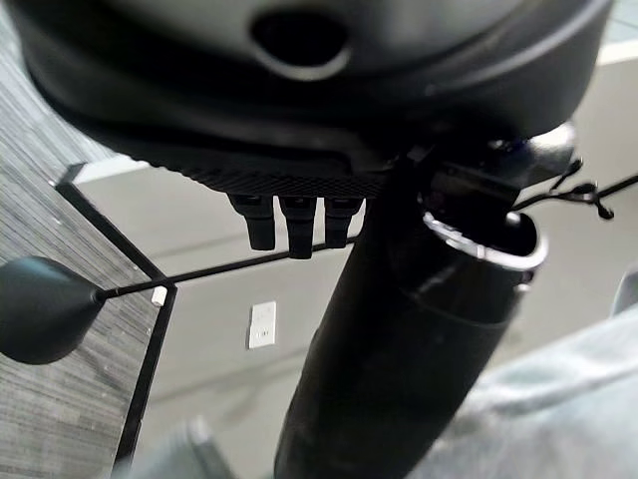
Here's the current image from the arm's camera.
> How far is pixel <405, 321> from where the picture was taken?
[A] 62 millimeters [B] 114 millimeters [C] 34 millimeters
[A]
> Estimate the distance between the camera and pixel <558, 156>.
[A] 67 millimeters [B] 43 millimeters
[A]
> For pixel <399, 326> and pixel <152, 313>, which is farther from the camera?
[A] pixel <152, 313> [B] pixel <399, 326>
[A]
> Which of pixel <403, 157> and pixel <311, 431> is at the greater distance from the camera?
[A] pixel <311, 431> [B] pixel <403, 157>
[A]
> Distance from pixel <403, 157> to pixel <311, 431>?
[A] 115 millimeters [B] 173 millimeters [C] 76 millimeters [D] 51 millimeters
[C]
> How far away from the viewer does pixel <436, 417> sit?
[A] 73 millimeters [B] 43 millimeters
[A]
